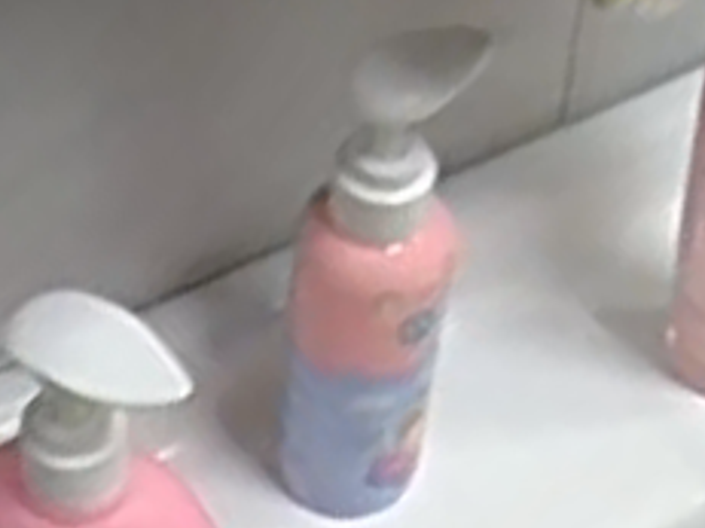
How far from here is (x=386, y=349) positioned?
57.1 cm

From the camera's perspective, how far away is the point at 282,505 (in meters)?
0.636

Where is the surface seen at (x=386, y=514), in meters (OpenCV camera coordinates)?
(0.010, 0.072, 0.635)

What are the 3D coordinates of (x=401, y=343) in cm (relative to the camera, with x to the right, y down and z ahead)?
(1.3, 2.1, 57.1)

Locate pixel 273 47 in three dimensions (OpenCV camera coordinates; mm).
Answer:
(-25, -67, 671)

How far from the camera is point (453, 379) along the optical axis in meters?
0.654

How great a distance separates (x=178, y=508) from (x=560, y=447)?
0.446 ft

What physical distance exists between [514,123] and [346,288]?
155 millimetres

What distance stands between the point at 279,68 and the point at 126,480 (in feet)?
0.563

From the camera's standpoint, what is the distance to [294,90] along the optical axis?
0.678 metres

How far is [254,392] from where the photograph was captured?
649mm

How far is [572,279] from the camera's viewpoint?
0.700 m

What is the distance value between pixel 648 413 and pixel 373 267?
0.477ft

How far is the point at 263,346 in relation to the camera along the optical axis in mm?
650

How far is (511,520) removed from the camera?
63.7 centimetres

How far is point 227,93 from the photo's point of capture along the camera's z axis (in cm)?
67.4
